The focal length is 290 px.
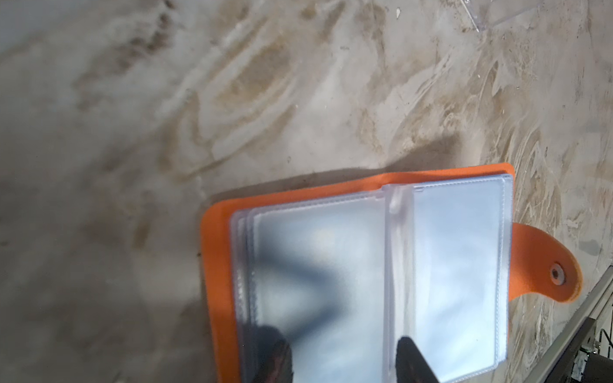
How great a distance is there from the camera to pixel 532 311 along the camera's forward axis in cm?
25.3

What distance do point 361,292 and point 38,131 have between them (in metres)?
0.099

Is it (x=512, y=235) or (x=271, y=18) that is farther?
(x=512, y=235)

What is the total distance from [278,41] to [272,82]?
0.041ft

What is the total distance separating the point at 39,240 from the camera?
0.072 meters

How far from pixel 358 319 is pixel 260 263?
47mm

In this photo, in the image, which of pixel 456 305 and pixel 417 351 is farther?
pixel 456 305

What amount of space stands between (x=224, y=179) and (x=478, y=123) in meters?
0.157

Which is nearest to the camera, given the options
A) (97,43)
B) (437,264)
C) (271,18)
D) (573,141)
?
(97,43)

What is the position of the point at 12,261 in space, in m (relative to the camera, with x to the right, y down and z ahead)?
(-0.061, 0.014, 0.070)

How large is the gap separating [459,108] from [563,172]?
211mm

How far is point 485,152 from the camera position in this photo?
0.582 feet

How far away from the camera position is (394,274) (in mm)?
117

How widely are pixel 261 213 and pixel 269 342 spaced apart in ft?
0.128

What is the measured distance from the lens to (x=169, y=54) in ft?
0.268

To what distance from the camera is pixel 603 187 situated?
1.244ft

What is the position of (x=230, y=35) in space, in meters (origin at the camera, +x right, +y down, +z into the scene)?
(-0.022, -0.042, 0.089)

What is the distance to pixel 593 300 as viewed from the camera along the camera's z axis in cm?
39.1

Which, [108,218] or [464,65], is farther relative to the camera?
[464,65]

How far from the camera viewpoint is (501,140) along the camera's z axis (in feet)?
0.619

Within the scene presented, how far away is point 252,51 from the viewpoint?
0.093 m

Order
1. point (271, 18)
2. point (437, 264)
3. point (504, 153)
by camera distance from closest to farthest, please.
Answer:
point (271, 18) < point (437, 264) < point (504, 153)

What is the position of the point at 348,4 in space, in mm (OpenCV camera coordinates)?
(16, -66, 110)
